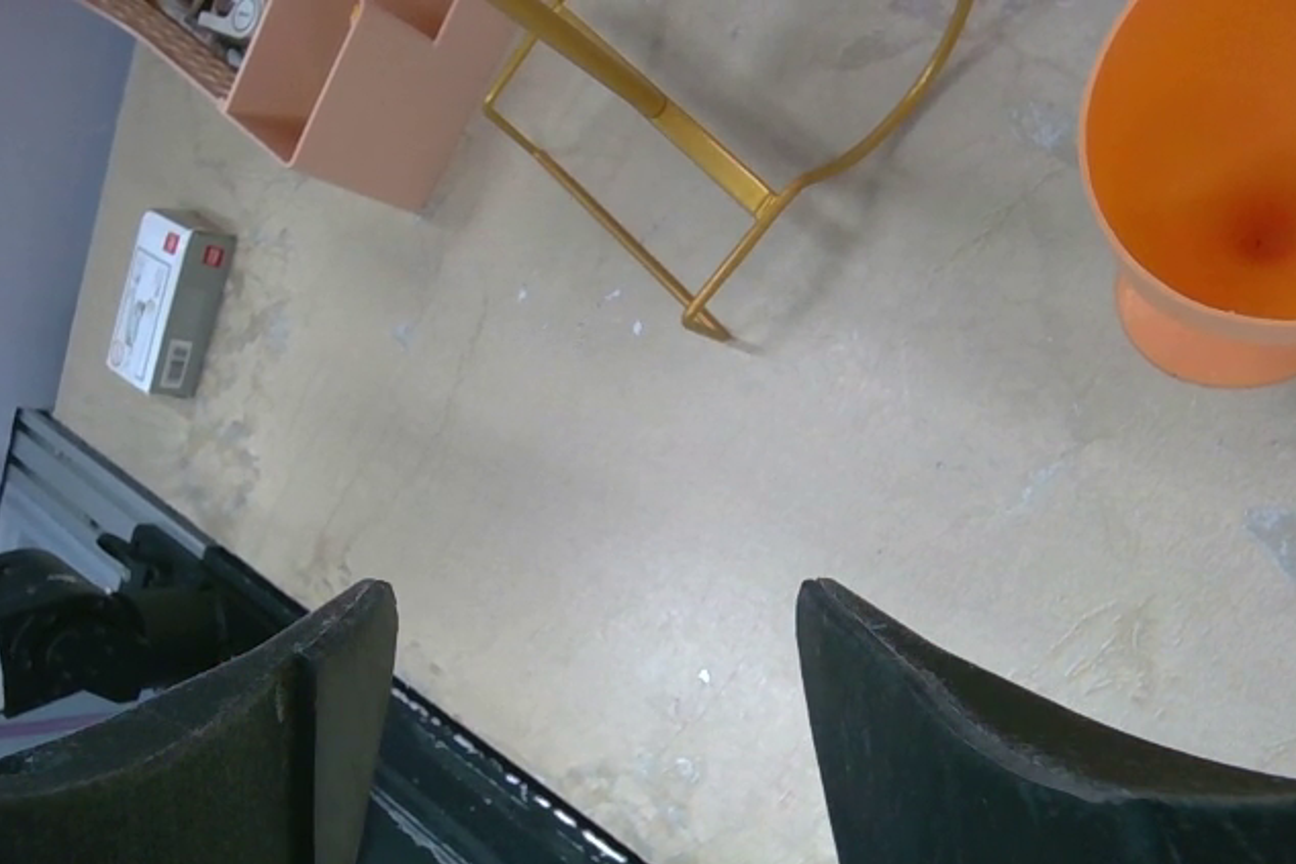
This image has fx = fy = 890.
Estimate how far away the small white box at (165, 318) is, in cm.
56.9
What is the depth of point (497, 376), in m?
0.465
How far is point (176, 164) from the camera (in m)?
0.608
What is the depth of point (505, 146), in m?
0.461
